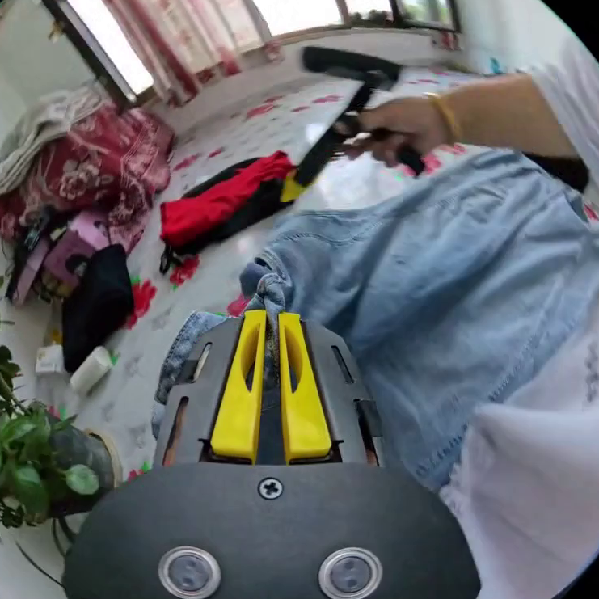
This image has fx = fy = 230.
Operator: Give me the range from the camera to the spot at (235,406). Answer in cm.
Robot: 6.9 centimetres
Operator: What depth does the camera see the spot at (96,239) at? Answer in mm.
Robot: 477 millimetres
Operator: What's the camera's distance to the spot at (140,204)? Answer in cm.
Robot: 62.1 centimetres
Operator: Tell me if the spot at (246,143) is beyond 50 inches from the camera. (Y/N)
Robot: N
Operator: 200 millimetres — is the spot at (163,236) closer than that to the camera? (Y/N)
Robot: N
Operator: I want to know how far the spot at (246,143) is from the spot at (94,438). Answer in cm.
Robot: 97.3 centimetres
